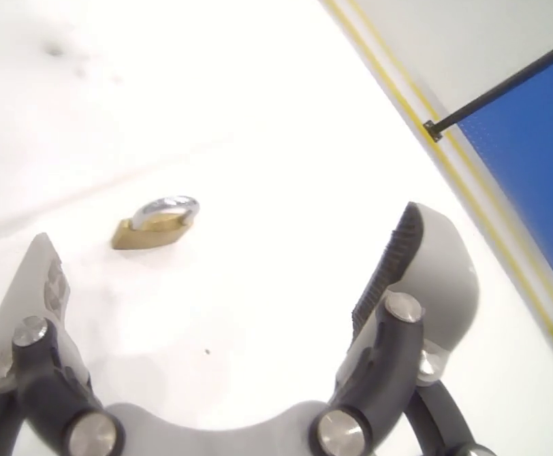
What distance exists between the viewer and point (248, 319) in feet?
0.780

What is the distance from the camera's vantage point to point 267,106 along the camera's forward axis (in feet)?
1.080

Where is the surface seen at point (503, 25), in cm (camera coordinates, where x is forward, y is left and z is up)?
(167.4, -113.7, 101.1)

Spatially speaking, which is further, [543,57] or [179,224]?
[543,57]

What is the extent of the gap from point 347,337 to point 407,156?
0.278m

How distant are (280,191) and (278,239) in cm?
4.7

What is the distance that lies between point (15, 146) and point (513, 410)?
0.542 meters

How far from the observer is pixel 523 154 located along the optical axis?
189.1 cm

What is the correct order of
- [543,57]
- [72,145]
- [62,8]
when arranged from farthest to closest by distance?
[543,57] → [62,8] → [72,145]

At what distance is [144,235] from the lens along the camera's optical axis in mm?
185

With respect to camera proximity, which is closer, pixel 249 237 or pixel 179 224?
pixel 179 224

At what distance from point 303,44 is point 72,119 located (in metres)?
0.316

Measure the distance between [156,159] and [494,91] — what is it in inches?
83.74

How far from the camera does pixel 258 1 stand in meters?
0.391

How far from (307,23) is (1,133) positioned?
40.4 cm

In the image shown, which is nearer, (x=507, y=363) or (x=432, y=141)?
(x=507, y=363)

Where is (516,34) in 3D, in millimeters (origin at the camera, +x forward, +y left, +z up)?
(1660, -1187, 955)

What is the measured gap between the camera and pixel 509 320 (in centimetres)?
45.6

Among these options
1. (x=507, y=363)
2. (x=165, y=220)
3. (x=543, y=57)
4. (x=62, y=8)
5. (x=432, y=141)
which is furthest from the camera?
(x=432, y=141)

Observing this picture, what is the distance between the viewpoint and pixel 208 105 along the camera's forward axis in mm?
282

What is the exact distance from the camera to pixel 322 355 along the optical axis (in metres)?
0.266

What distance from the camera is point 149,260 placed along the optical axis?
0.207 m

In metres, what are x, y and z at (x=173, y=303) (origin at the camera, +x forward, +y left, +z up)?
(0.208, 0.067, -0.049)
